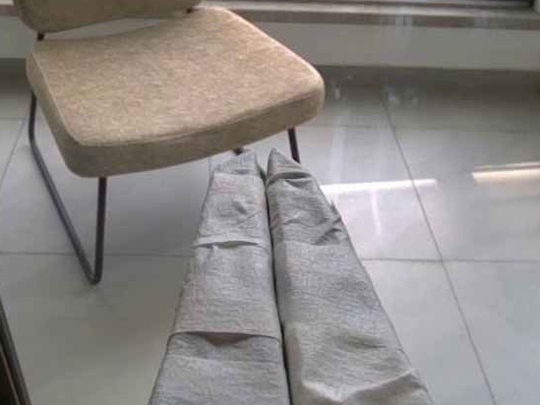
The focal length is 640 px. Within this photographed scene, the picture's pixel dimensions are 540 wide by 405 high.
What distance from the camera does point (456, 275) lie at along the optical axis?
1.631m

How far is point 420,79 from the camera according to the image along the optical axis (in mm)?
2251

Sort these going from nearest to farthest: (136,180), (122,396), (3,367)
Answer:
(3,367)
(122,396)
(136,180)

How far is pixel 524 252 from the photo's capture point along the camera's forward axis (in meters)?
1.709

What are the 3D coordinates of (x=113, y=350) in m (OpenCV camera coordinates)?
(-0.339, 0.329, 1.384)

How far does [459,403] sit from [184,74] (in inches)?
37.15

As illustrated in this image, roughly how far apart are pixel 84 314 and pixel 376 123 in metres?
1.095

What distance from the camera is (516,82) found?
2.279m

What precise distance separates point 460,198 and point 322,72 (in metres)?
0.657

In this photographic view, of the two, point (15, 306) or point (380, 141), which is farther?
point (380, 141)

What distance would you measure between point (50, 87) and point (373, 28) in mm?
1133

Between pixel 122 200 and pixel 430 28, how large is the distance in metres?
1.145

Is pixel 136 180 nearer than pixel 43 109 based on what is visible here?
No

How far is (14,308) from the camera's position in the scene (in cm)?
142.8

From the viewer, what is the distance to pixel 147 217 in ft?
5.530

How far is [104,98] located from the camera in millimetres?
1385

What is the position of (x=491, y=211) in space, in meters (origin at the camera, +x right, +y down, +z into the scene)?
(0.607, 0.030, 1.813)

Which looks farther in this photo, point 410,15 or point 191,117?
point 410,15

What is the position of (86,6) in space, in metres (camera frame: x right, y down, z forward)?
(-0.463, -0.497, 1.611)

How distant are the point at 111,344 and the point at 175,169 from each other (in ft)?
1.979

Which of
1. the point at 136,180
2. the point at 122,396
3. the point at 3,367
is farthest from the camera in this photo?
the point at 136,180

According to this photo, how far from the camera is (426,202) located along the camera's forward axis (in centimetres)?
181.9

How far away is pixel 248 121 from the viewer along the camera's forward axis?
55.51 inches
